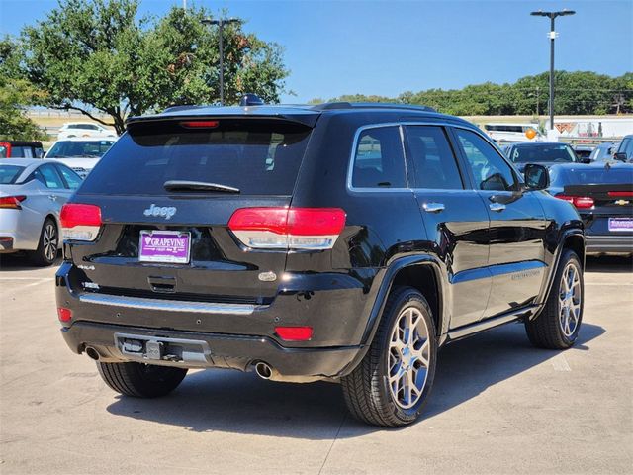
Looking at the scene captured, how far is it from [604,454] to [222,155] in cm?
261

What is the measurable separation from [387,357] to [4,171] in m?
10.1

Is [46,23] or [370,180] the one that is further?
[46,23]

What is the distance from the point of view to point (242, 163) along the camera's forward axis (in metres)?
5.29

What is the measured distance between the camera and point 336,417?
5.91 m

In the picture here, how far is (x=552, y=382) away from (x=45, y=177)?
32.0ft

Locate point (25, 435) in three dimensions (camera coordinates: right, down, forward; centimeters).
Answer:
(-166, 113, 557)

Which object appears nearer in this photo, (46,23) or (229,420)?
(229,420)

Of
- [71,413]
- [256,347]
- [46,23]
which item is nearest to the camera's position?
[256,347]

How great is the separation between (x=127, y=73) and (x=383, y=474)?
1667 inches

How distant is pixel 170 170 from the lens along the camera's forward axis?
5.49 metres

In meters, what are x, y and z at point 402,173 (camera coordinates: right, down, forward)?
(0.52, -0.38, 5.89)

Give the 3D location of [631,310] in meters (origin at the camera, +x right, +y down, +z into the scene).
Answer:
(3.24, 0.75, 10.03)

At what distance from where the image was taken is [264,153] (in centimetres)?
529

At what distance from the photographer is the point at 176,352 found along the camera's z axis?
5238mm

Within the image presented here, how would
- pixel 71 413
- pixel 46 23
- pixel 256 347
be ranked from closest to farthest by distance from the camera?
pixel 256 347 → pixel 71 413 → pixel 46 23

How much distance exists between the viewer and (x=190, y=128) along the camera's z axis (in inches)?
221

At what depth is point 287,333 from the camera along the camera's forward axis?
498 centimetres

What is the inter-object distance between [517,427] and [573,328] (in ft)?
8.86

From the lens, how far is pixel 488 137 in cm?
724

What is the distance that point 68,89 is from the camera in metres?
45.6

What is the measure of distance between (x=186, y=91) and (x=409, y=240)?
42529mm

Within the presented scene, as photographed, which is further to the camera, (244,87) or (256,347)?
(244,87)
